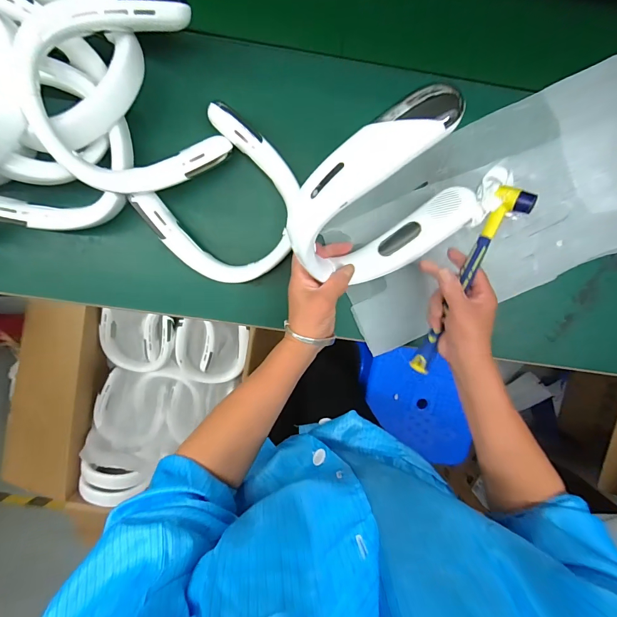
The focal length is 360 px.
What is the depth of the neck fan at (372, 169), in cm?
40.1
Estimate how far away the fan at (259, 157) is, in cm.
49.6
